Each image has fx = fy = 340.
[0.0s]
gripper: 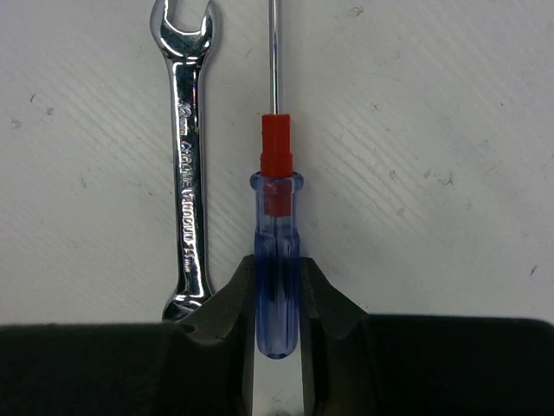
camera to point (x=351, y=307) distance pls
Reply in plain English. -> That's 8.9 cm.
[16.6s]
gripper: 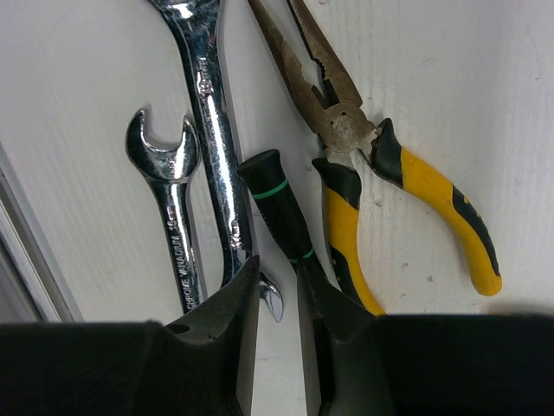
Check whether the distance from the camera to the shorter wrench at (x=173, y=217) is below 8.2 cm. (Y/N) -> N
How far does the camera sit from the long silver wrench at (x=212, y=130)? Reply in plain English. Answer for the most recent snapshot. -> Close to 13.9 cm.
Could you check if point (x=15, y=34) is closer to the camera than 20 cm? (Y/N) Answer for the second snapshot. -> Y
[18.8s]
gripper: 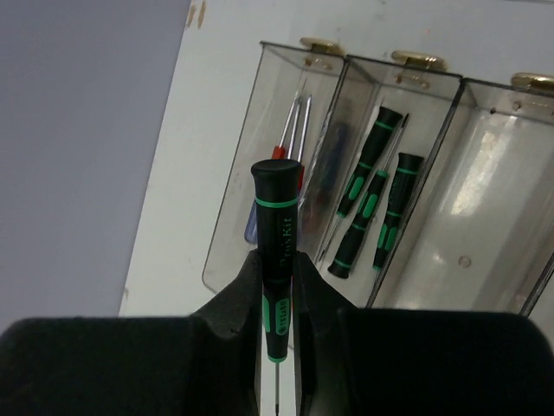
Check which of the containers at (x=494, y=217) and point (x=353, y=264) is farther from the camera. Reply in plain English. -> point (x=353, y=264)
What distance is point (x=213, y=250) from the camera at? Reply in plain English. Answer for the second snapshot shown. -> The camera is 16.5 cm from point (x=213, y=250).
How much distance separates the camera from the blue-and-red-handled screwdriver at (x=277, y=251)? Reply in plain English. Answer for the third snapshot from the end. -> The depth is 13.7 cm.
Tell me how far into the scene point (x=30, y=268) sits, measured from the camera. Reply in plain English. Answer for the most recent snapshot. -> It's 39.7 cm away.
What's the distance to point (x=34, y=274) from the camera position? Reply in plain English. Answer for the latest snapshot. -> Around 40.2 cm.
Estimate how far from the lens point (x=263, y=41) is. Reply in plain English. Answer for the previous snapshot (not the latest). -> 12.9 cm or so.
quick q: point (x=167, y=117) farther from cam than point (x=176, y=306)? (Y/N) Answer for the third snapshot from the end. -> N
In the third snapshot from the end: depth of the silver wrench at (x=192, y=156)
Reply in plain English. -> Close to 13.4 cm.
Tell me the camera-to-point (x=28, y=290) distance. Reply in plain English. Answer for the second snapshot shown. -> 17.9 cm from the camera.
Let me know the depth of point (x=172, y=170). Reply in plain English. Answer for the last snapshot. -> It's 44.2 cm away.
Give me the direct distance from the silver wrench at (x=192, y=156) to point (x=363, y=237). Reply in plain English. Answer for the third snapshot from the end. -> About 7.8 cm apart.
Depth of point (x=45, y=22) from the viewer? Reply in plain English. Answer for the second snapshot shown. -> Roughly 12.8 cm.
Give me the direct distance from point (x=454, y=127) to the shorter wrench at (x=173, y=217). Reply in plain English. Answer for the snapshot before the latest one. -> roughly 12.8 cm
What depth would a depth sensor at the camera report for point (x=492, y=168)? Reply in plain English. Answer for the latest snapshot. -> About 24.1 cm from the camera.
